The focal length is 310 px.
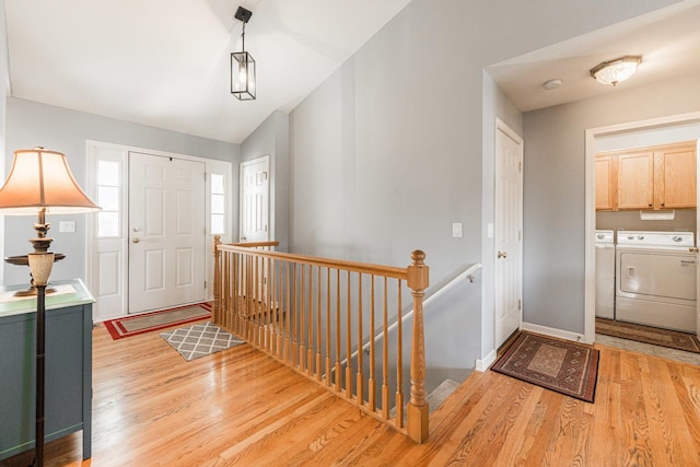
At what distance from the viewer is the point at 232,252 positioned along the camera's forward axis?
3072mm

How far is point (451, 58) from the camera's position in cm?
256

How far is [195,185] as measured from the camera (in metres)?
4.26

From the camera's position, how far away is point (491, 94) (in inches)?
99.6

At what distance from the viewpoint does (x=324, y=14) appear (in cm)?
284

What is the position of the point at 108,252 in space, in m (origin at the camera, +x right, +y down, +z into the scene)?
(-2.79, 0.22, 3.62)

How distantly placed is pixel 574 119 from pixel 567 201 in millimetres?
777

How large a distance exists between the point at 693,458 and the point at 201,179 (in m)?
5.01

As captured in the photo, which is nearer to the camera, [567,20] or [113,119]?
[567,20]

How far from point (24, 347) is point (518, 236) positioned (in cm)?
368

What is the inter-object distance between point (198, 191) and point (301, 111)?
5.88 feet

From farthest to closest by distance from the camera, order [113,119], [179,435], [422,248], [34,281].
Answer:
[113,119] → [422,248] → [179,435] → [34,281]

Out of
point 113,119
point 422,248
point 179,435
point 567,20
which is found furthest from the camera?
point 113,119

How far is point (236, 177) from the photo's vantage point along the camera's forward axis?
184 inches

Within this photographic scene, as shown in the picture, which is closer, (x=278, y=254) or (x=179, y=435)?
(x=179, y=435)

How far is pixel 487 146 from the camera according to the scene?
8.05 feet

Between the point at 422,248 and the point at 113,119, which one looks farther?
the point at 113,119

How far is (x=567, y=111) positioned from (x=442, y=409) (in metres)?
2.93

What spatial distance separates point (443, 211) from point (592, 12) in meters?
1.54

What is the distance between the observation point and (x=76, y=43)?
8.66ft

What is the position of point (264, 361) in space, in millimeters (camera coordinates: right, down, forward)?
(-704, 1049, 2559)

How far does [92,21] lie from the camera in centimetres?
249

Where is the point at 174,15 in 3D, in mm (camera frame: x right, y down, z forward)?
(-1451, -1799, 2580)
